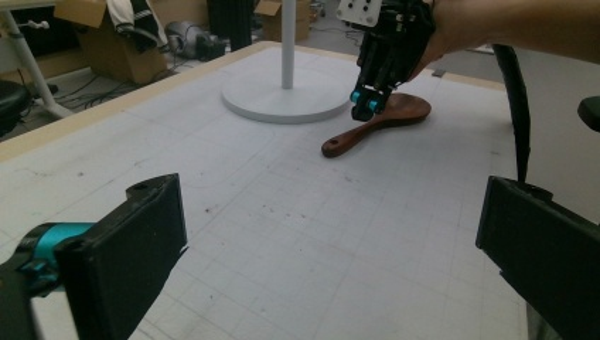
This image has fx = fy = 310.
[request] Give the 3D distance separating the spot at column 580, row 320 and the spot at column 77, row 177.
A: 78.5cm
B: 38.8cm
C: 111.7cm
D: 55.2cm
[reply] B
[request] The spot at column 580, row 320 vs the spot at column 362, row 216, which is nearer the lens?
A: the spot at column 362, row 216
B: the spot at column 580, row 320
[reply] B
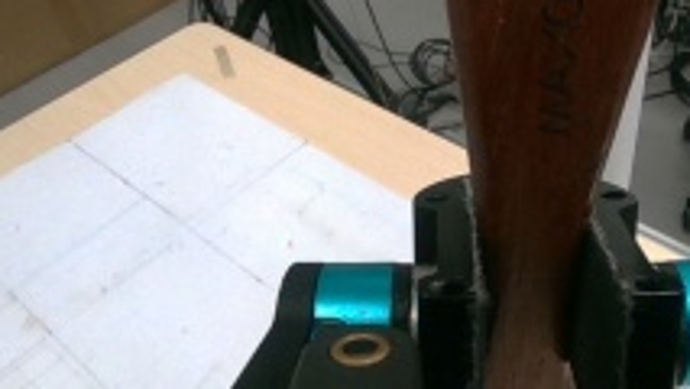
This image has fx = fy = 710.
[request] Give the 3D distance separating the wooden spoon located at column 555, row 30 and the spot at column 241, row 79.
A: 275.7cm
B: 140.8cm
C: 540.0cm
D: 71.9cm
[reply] D
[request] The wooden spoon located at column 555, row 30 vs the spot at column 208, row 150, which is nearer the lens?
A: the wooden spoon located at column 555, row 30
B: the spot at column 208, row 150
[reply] A
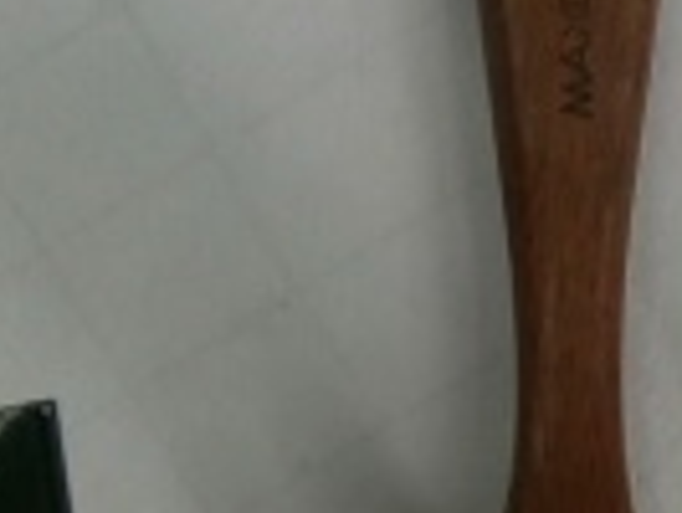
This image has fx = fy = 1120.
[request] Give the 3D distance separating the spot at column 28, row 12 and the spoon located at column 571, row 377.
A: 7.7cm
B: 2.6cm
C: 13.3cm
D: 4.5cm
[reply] A
